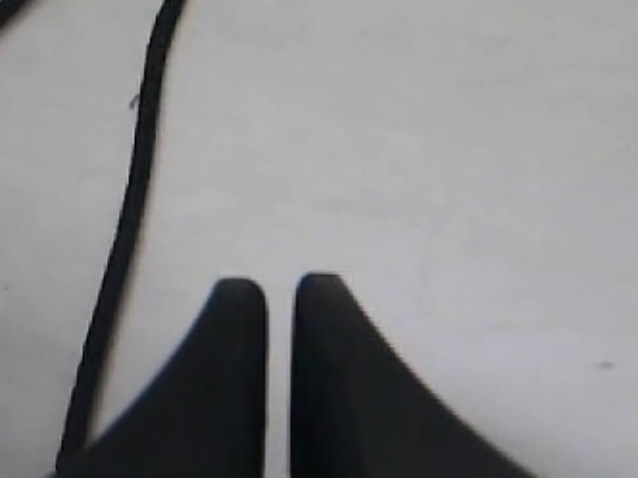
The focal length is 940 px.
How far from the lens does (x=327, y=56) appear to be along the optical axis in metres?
0.299

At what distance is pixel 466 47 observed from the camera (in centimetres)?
29.2

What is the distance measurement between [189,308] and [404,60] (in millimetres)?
102

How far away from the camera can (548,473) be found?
26.4 cm

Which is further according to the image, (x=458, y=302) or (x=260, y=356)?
(x=458, y=302)

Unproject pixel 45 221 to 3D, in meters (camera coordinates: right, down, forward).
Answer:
(-0.089, -0.005, 0.303)

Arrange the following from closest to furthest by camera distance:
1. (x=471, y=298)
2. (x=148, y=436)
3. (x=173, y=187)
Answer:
(x=148, y=436) < (x=471, y=298) < (x=173, y=187)

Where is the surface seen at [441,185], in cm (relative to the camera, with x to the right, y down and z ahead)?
(3.6, -1.6, 28.4)

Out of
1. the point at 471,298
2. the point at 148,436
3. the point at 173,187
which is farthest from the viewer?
the point at 173,187

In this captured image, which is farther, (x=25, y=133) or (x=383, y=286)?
(x=25, y=133)

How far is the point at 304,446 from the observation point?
0.103 metres

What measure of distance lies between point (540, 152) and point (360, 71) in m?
0.060

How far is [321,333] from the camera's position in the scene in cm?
10.0

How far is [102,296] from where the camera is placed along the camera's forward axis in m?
0.292

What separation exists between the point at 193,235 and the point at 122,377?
0.047m

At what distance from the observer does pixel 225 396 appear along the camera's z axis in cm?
8.6

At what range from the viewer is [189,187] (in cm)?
29.7

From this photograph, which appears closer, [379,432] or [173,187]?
[379,432]

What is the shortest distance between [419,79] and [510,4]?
3.6cm

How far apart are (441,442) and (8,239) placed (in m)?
0.250

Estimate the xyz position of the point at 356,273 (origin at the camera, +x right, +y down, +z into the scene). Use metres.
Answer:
(0.011, 0.010, 0.283)

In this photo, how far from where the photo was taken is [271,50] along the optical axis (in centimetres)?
30.3
